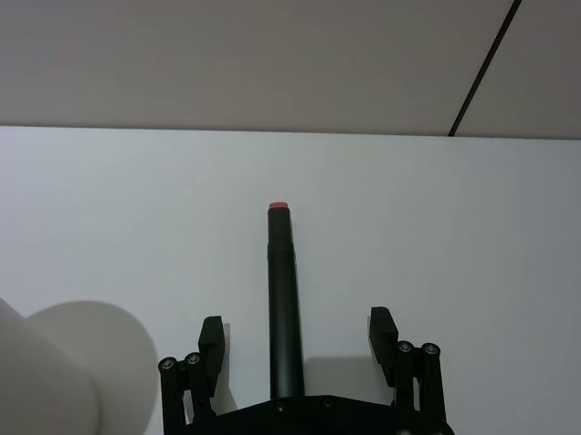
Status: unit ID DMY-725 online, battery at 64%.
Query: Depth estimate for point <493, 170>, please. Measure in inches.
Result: 10.3
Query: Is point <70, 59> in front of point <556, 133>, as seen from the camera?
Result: yes
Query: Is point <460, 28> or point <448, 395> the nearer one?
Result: point <448, 395>
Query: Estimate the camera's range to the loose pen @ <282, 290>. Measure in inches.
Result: 7.2
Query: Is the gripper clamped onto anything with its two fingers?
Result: No, its fingers are open and not clamped onto anything.
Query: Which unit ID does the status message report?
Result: DMY-725
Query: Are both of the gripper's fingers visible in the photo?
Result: Yes, both fingers can be seen near the bottom of the photo.
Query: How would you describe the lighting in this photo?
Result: The lighting is soft and rather dim, with faint shadows on the white surface.
